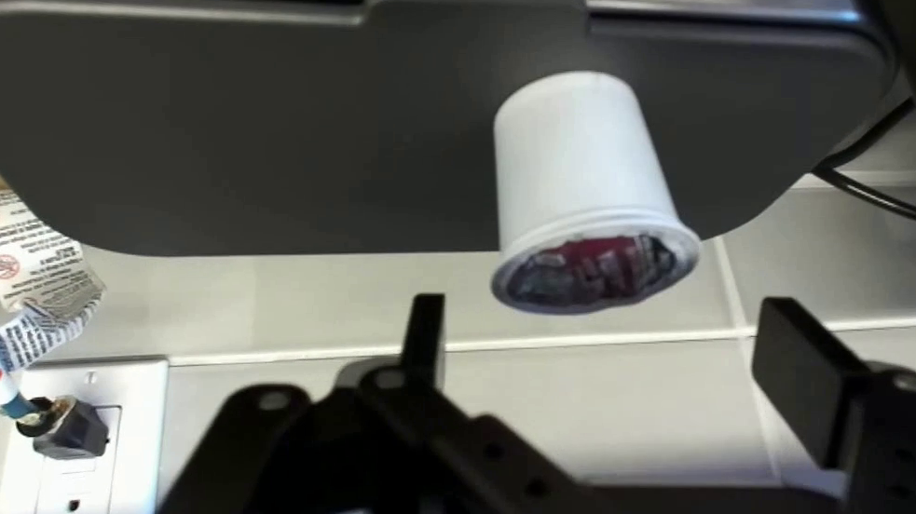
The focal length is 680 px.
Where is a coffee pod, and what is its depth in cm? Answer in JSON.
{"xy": [579, 157], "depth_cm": 14.8}
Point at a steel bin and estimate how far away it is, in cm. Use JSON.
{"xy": [244, 132], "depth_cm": 16.8}
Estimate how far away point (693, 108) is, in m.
0.176
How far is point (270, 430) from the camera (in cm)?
10.3
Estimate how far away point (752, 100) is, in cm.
17.5
